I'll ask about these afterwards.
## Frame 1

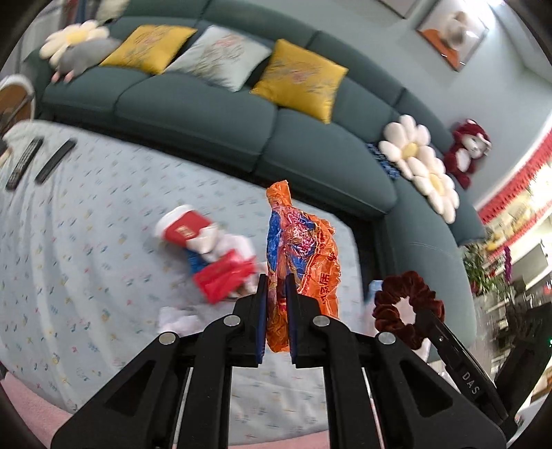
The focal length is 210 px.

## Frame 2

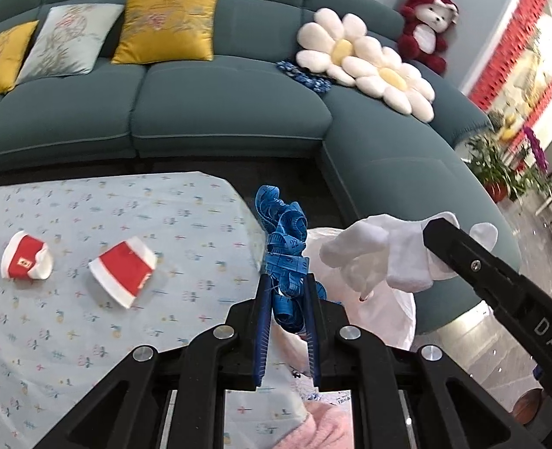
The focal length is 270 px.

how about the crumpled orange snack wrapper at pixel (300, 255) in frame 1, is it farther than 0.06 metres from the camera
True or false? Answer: true
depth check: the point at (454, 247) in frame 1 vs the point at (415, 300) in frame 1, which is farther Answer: That would be the point at (454, 247) in frame 1.
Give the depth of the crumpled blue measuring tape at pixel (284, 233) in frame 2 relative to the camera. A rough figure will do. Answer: The depth is 0.13 metres.
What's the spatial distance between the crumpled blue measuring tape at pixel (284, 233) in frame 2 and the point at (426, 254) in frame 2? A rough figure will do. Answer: It comes to 0.08 metres.
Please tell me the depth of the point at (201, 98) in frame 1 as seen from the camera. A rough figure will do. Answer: Depth: 0.74 metres.
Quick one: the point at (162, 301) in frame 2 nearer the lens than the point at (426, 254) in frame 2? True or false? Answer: false
